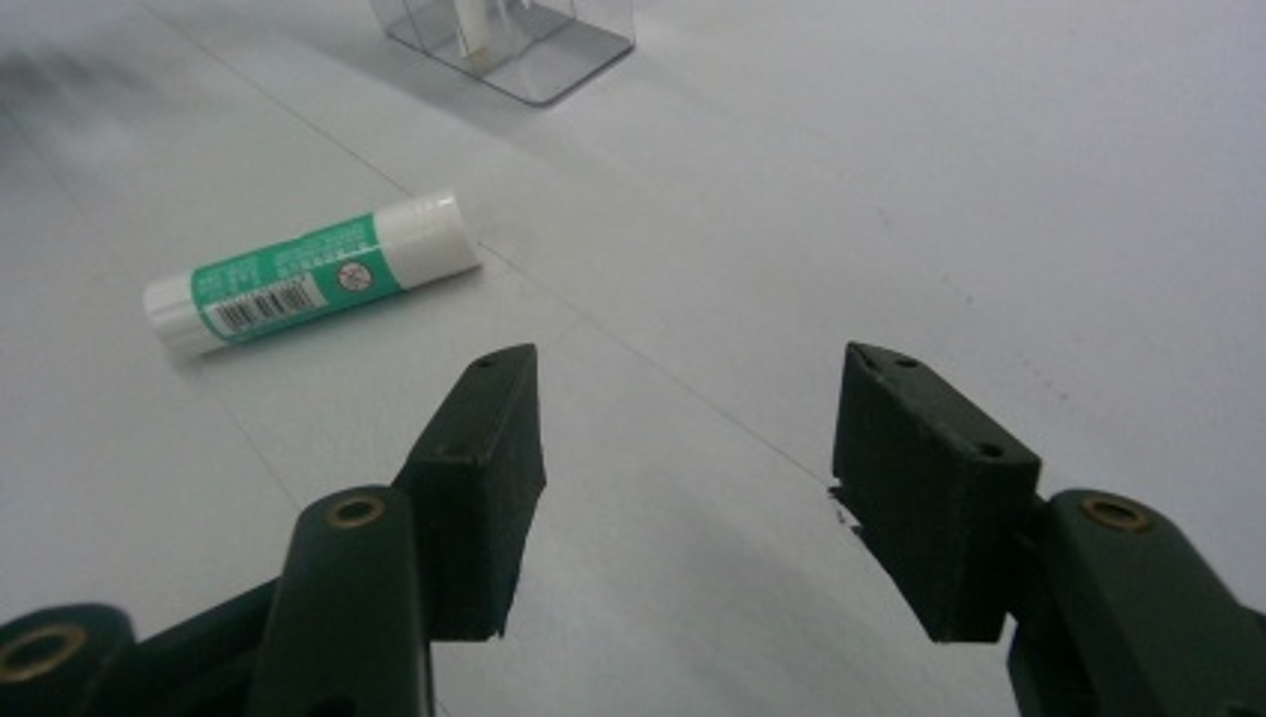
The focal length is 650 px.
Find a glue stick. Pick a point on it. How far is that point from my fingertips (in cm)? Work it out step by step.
Where the fingertips would meet: pixel (683, 395), depth ~ 11.2 cm
Glue stick: pixel (243, 297), depth ~ 18.9 cm
Ahead = object depth - fingertip depth = 18.9 - 11.2 = 7.7 cm
Right of the fingertips ~ -12.2 cm
Down from the fingertips ~ -2.4 cm
Total distance = sqrt(ahead**2 + right**2 + down**2) = sqrt(7.7**2 + (-12.2)**2 + (-2.4)**2) = 14.6 cm
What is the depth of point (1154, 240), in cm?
18.2
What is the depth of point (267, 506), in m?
0.171
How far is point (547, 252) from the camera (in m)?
0.212
